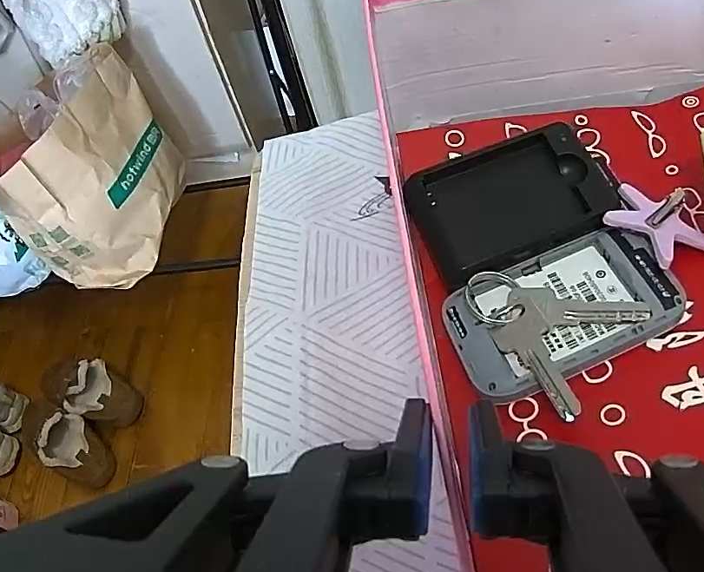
camera to pixel x=694, y=36 distance pls
A) 92mm B) 136mm C) 200mm D) 295mm
=> D) 295mm
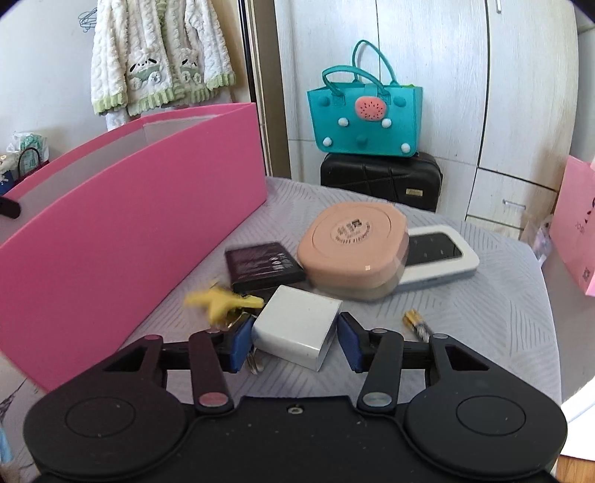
camera to pixel x=311, y=182 distance pls
A) 1093mm B) 1556mm
=> A) 1093mm
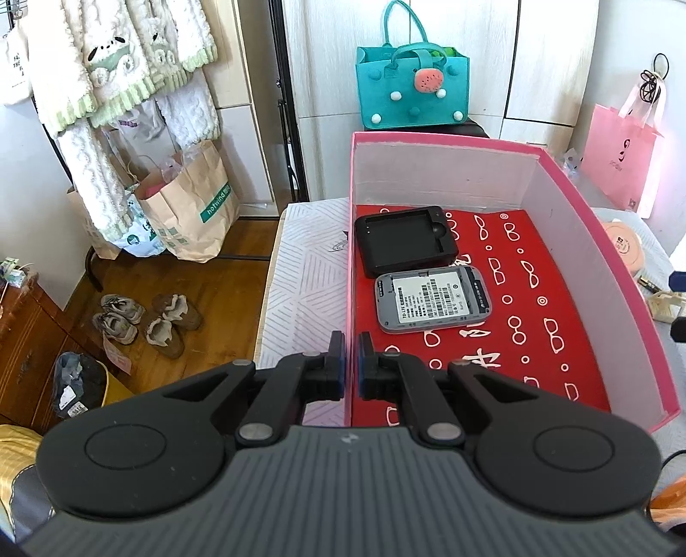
camera to pixel x=363, y=287 distance pls
A) 145mm B) 280mm C) 542mm D) 1050mm
=> B) 280mm
